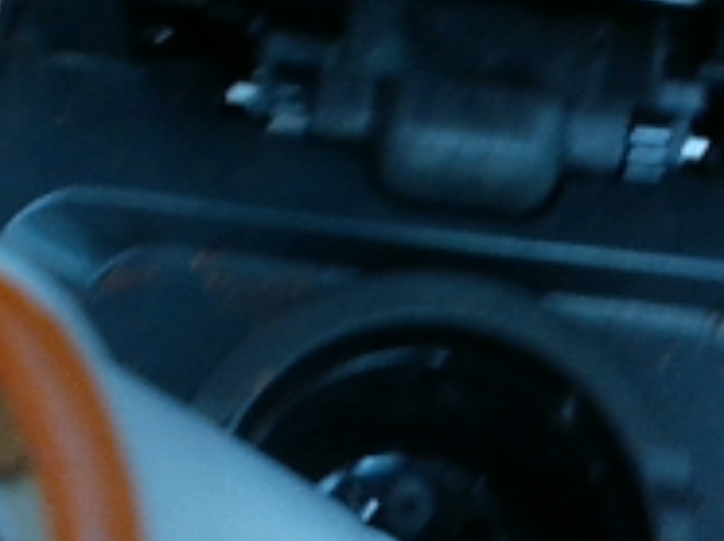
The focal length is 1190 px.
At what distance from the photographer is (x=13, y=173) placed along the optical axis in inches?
5.42

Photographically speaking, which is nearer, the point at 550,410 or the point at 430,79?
the point at 430,79

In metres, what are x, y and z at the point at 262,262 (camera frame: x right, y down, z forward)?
(-0.012, -0.001, 0.143)

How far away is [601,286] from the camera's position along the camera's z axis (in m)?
0.14

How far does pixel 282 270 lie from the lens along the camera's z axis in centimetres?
14.3

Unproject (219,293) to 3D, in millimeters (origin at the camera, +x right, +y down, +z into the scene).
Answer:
(-17, 3, 142)

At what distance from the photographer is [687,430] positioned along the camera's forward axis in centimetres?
13.8

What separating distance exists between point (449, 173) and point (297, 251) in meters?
0.02

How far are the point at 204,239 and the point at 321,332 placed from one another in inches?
0.79

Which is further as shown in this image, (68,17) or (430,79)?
(68,17)

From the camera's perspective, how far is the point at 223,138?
141mm

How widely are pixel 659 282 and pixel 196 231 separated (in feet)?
0.18

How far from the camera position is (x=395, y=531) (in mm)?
165

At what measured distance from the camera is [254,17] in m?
0.15

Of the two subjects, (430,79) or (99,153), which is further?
(99,153)

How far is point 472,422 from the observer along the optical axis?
153 millimetres

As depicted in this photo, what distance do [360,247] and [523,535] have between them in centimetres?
4.8

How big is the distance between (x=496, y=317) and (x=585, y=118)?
0.086ft

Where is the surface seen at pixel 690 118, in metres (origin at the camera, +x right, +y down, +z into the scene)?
(0.040, -0.019, 0.144)

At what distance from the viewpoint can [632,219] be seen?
13.9cm
